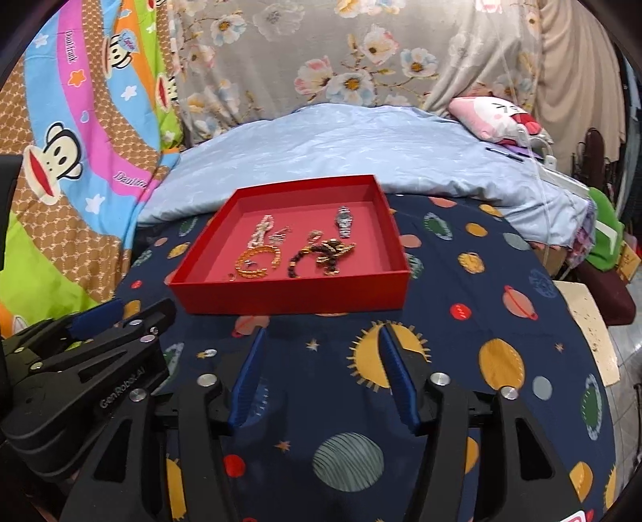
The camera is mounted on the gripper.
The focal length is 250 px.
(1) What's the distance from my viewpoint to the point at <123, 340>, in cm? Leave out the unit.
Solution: 8.2
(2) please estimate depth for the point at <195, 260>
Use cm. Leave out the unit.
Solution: 27.8
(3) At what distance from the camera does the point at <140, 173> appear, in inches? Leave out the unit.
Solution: 20.4
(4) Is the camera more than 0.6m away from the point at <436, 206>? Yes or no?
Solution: no
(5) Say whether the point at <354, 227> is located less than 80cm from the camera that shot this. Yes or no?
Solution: yes
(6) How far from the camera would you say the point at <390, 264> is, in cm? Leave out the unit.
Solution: 28.4
